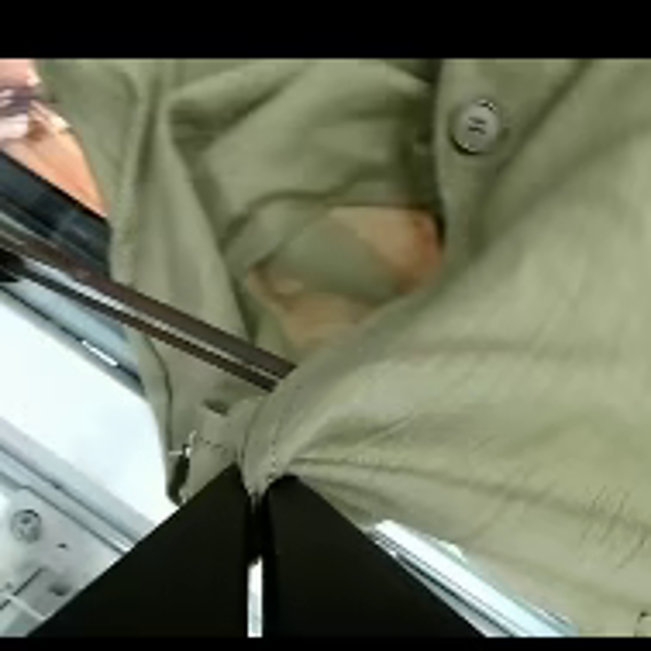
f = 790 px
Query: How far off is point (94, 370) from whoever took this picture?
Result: approx. 462 mm
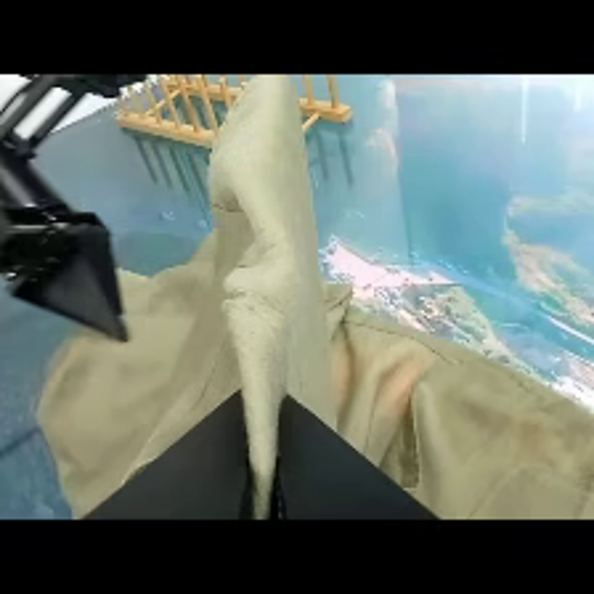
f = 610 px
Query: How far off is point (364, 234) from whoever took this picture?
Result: approx. 601 mm
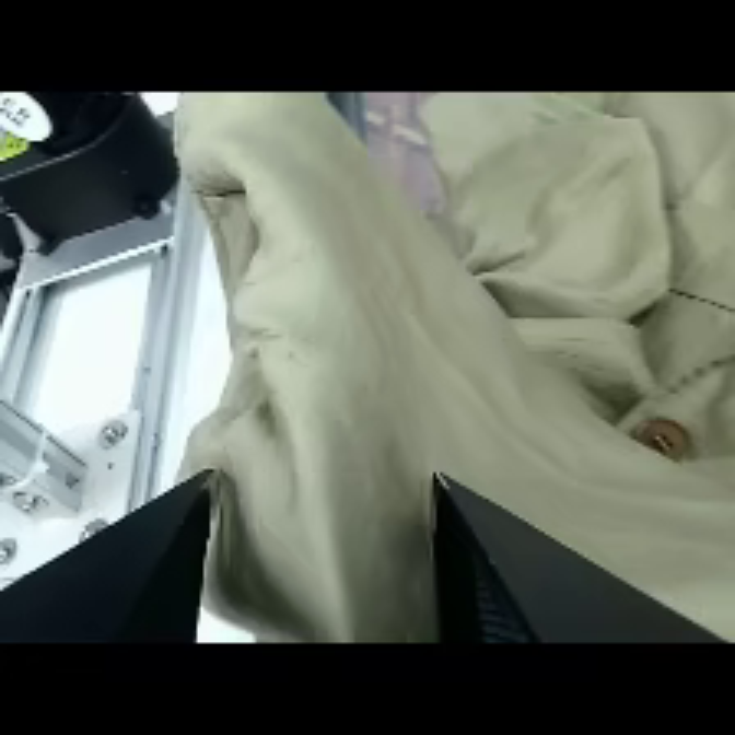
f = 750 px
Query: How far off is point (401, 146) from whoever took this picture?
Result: approx. 580 mm
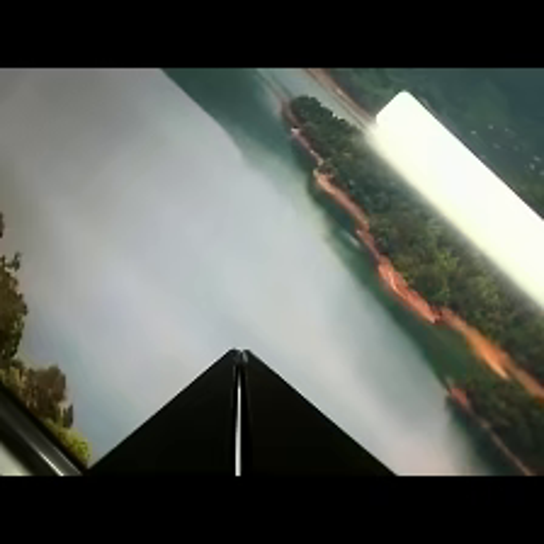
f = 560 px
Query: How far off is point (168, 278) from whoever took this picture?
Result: approx. 378 mm
